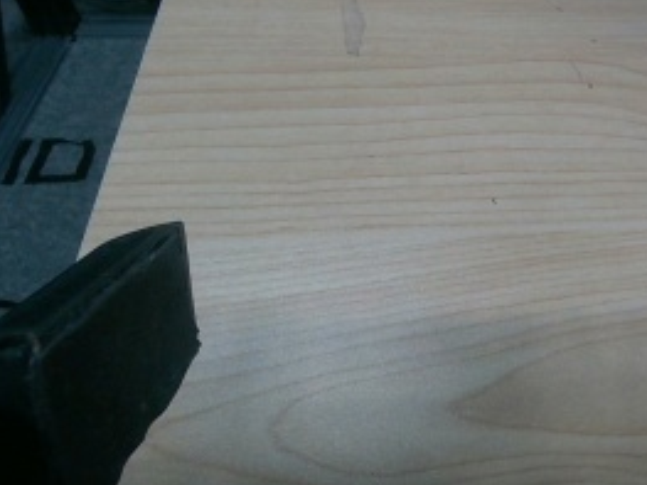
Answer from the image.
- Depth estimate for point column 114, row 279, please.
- 7.5cm
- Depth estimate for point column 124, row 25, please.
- 132.2cm
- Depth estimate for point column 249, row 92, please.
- 19.9cm
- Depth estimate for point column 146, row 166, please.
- 17.9cm
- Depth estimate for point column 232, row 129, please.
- 18.7cm
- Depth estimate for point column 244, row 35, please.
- 22.1cm
